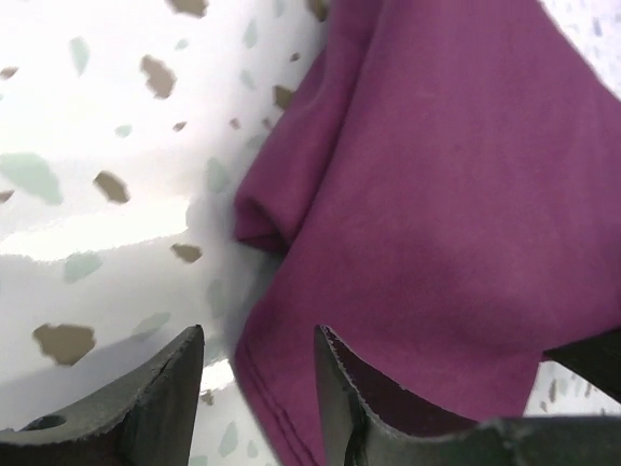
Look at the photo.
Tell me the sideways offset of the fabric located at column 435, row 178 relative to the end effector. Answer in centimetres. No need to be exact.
It's 7 centimetres right.
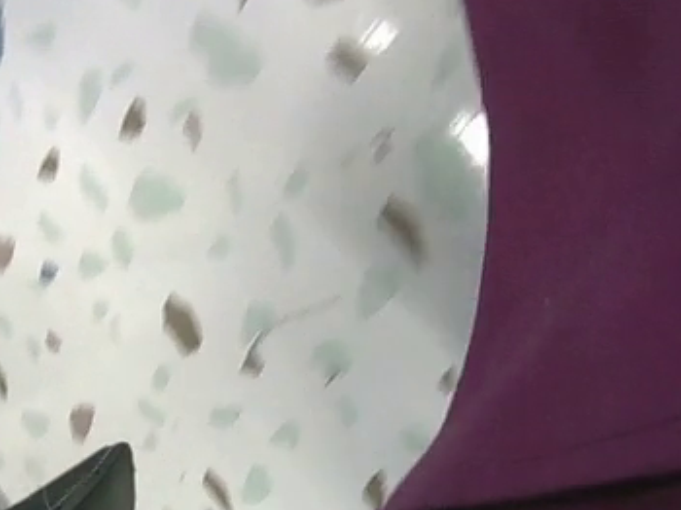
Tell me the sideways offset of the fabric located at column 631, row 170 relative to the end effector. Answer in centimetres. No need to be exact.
It's 6 centimetres right.
